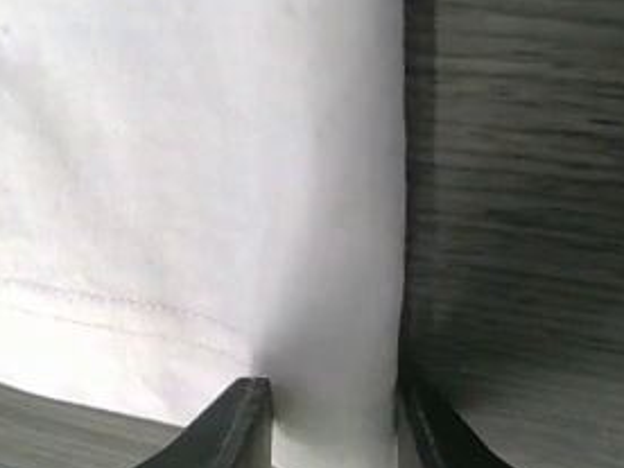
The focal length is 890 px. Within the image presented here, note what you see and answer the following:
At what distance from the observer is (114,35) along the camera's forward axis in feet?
0.445

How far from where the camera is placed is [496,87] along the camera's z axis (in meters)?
0.116

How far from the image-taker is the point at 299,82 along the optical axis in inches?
4.84

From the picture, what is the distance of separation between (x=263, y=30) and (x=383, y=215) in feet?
0.100

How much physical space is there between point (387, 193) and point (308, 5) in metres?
0.028

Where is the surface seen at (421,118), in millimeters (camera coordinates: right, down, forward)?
(15, -16, 123)

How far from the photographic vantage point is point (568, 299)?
12.5 centimetres

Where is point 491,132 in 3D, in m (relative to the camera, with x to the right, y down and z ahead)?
(0.024, -0.013, 0.119)

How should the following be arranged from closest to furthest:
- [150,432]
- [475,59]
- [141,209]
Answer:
1. [475,59]
2. [141,209]
3. [150,432]

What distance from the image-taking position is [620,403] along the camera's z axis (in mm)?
129

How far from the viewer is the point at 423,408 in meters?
0.126

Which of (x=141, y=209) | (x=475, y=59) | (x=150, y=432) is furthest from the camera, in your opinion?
(x=150, y=432)

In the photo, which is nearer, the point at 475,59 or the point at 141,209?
the point at 475,59

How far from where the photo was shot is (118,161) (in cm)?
14.6

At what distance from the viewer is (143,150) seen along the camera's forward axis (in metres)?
0.143

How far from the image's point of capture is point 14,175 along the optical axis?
0.158 m

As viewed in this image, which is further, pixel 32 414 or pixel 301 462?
pixel 32 414

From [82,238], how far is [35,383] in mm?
43

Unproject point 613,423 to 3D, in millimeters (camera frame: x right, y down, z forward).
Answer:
(46, 29, 132)

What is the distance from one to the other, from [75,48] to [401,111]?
0.174ft

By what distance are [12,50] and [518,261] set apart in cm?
8.7

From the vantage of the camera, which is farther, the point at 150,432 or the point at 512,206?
the point at 150,432
